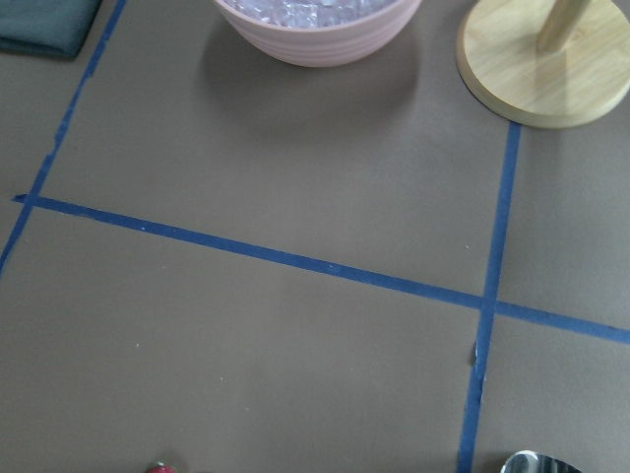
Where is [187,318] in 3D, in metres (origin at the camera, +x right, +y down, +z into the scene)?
(-0.103, 0.067, 0.364)

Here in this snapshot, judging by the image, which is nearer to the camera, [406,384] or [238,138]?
[406,384]

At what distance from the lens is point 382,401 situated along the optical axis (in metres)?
0.334

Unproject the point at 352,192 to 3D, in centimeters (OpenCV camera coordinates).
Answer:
(3.1, -3.6, 38.3)

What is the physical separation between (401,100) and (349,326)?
20.4 centimetres

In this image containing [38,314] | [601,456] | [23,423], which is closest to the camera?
[601,456]

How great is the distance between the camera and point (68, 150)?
0.420 metres

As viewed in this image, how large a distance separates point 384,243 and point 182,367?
7.32 inches

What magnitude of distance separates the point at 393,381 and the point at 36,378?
280 millimetres

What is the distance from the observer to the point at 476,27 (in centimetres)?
40.5

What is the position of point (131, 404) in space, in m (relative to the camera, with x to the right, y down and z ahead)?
(-0.142, 0.130, 0.349)

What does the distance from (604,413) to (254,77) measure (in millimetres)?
392

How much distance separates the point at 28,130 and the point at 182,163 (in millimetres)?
160

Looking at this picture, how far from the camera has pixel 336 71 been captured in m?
0.419

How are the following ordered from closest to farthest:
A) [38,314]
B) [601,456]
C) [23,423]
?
1. [601,456]
2. [23,423]
3. [38,314]

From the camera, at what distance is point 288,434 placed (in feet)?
1.092

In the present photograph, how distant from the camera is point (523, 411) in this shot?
323 millimetres

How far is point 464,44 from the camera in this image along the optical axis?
1.320ft

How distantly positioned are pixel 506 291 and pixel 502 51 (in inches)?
8.22

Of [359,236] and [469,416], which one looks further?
[359,236]

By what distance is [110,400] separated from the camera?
351mm

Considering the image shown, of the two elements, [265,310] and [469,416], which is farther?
[265,310]

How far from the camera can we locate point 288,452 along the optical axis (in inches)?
12.96
